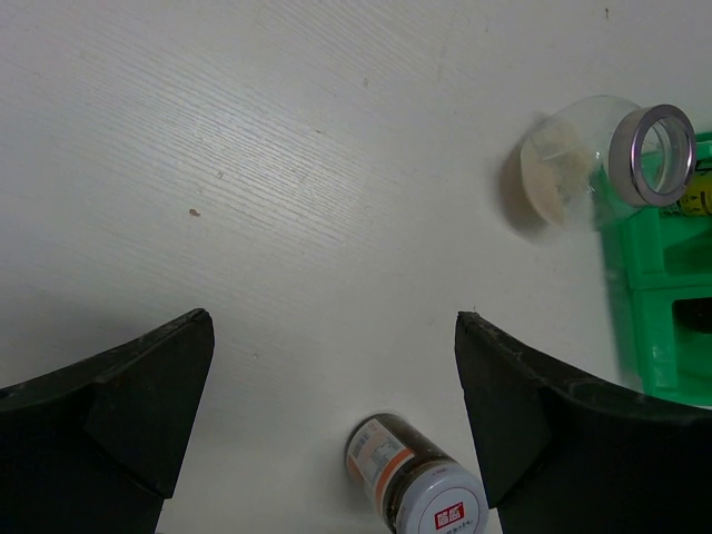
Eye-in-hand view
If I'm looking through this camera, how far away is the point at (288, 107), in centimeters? 29.4 cm.
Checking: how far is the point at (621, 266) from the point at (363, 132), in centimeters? 30.5 cm.
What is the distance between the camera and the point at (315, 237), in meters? 0.310 m.
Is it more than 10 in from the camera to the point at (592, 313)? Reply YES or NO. YES.
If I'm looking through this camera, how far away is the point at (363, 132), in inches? 12.4 in.
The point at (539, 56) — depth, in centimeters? 37.1 cm.
